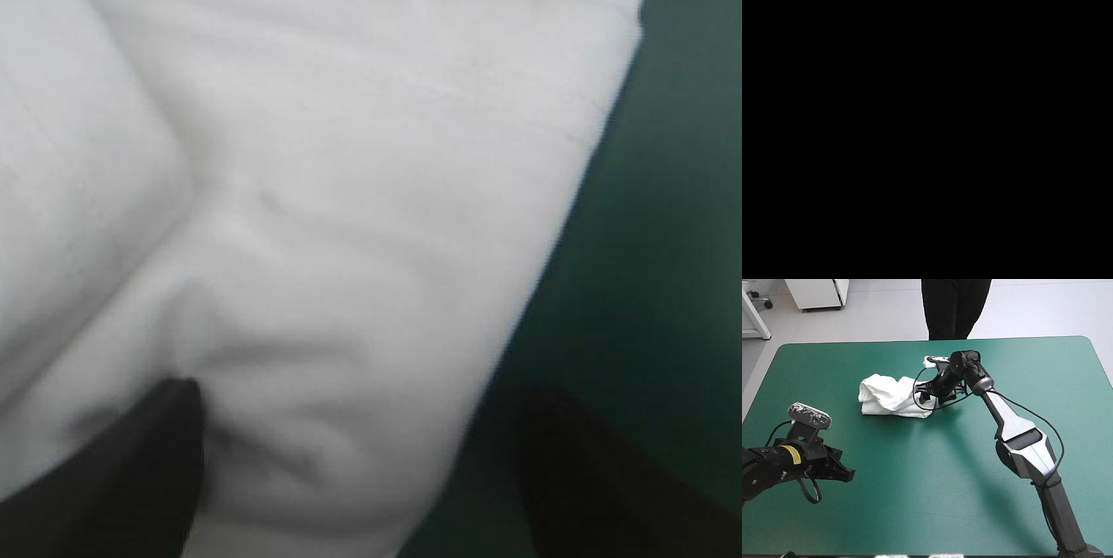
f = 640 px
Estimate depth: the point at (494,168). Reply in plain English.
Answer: Close to 11.9 centimetres.
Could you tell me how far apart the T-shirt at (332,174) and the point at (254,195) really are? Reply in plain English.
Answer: Just about 1.6 centimetres.
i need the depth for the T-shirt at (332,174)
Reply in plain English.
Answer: The camera is 12.3 centimetres from the T-shirt at (332,174).
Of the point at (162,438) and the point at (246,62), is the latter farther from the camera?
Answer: yes
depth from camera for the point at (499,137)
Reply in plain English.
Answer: 11.8 centimetres.
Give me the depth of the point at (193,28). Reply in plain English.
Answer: The point at (193,28) sits about 12.5 centimetres away.
